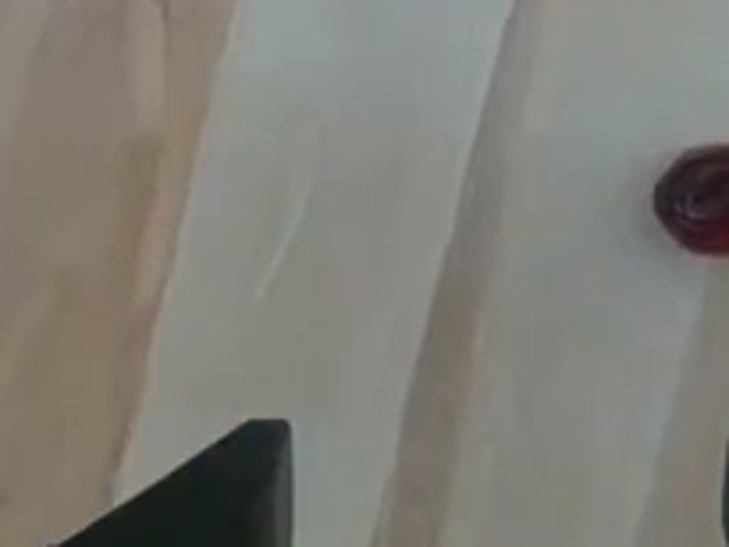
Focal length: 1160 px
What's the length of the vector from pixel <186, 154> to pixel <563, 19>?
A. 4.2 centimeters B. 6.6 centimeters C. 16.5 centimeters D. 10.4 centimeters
B. 6.6 centimeters
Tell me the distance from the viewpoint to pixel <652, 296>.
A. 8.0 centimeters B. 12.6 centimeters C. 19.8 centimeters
C. 19.8 centimeters
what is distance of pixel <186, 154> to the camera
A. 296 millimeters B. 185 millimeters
B. 185 millimeters
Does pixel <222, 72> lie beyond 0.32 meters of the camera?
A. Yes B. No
B. No
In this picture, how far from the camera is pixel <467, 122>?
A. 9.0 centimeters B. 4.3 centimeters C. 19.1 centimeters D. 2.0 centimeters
C. 19.1 centimeters
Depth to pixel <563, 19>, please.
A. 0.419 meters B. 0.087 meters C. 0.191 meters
C. 0.191 meters
